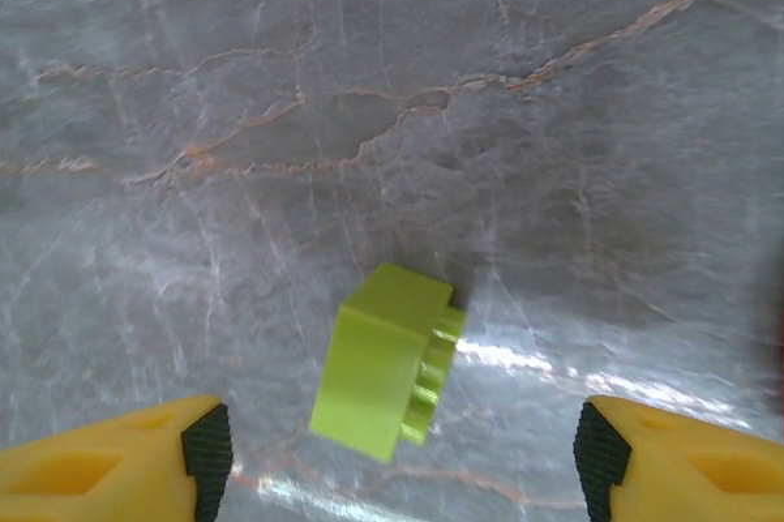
> What translation, sideways and vertical only, points the jaws at the yellow-green lego? Answer in a sentence.
The offset is 0.4 centimeters left and 0.3 centimeters up.
> How far forward along the gripper's axis does the yellow-green lego sit relative to the gripper's fingertips? Tell me briefly.
Approximately 1.1 centimeters.
